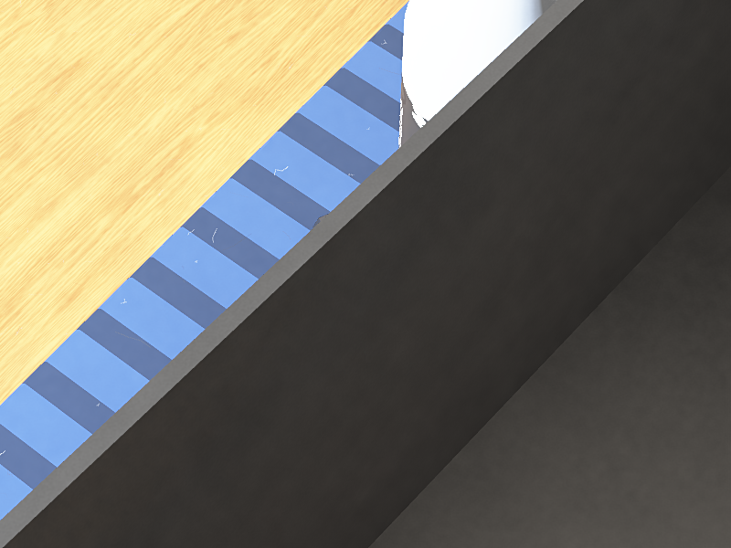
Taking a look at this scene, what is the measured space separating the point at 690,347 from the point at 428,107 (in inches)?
6.13

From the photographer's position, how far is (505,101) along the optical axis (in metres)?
0.51

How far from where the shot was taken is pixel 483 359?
25.04 inches

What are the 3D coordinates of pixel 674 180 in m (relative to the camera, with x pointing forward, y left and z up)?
(0.694, -0.112, 0.034)

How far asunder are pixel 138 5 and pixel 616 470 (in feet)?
3.89

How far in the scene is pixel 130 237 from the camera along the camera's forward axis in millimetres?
1642

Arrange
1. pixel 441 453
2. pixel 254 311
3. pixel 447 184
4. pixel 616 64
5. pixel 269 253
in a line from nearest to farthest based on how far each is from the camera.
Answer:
pixel 254 311, pixel 447 184, pixel 616 64, pixel 441 453, pixel 269 253

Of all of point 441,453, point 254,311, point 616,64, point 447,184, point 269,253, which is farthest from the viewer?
point 269,253

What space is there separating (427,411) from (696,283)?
15.0 centimetres

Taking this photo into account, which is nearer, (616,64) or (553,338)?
(616,64)

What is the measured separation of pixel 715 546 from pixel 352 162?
20.9 centimetres

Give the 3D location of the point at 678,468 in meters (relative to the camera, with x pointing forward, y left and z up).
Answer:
(0.678, -0.111, -0.069)

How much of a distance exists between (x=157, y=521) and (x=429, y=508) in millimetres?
195

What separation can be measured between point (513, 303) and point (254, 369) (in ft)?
0.54

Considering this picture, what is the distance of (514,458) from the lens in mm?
680

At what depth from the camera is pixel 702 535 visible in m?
0.66

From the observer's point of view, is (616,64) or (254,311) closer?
(254,311)

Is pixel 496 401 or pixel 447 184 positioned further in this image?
pixel 496 401

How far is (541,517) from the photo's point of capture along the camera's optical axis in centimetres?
66.7

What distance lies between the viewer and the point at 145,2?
178.1cm

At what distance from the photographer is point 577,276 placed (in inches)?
26.23

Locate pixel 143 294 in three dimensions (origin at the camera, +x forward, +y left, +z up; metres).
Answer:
(0.721, 0.084, -0.008)

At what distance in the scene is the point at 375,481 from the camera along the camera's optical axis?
0.62 metres
